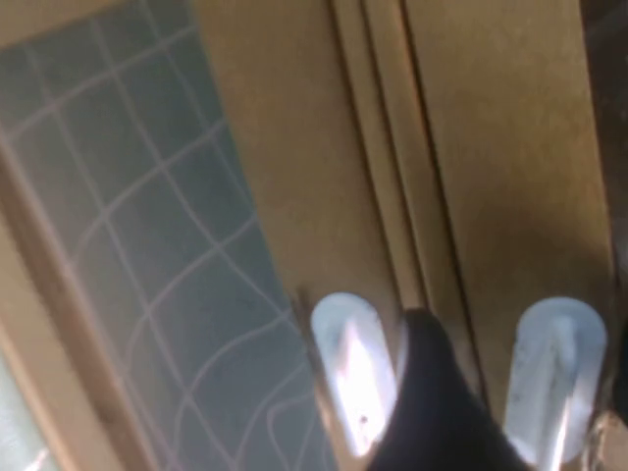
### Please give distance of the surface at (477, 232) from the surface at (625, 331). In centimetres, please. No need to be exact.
3 cm

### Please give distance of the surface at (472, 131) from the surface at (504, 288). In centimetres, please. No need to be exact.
3 cm

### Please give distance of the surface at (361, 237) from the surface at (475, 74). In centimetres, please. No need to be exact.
4 cm

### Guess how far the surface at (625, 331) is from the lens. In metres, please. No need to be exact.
0.11 m

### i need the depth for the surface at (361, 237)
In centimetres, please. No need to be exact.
11 cm

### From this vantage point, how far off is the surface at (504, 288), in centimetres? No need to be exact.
11 cm

